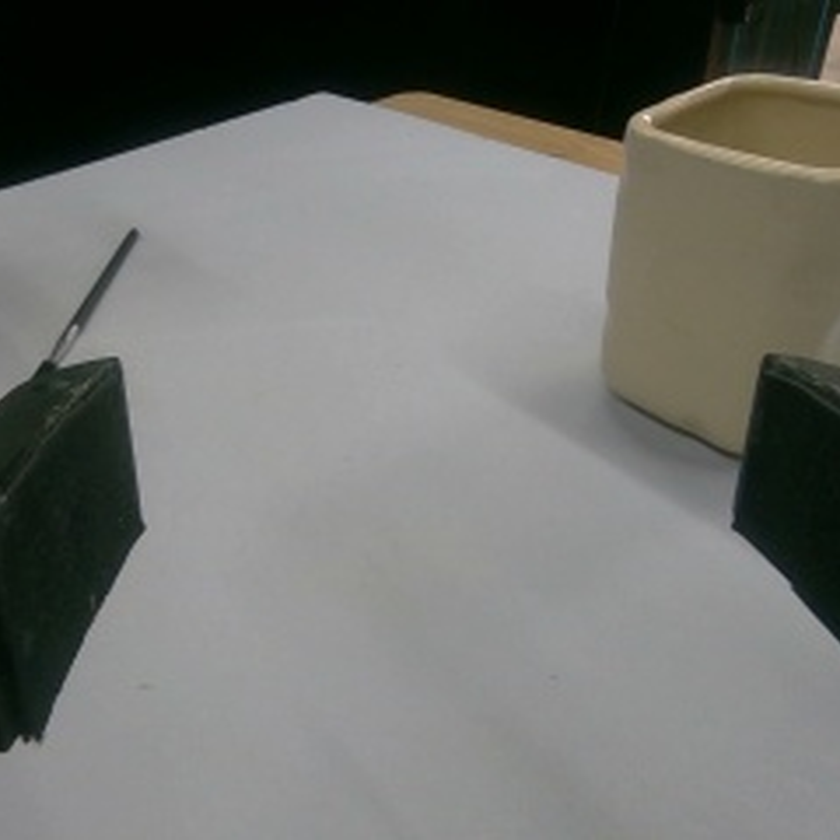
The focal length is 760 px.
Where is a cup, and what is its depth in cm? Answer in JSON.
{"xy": [754, 131], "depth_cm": 28.1}
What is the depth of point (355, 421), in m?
0.313
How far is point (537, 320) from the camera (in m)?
0.363
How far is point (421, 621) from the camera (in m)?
0.233
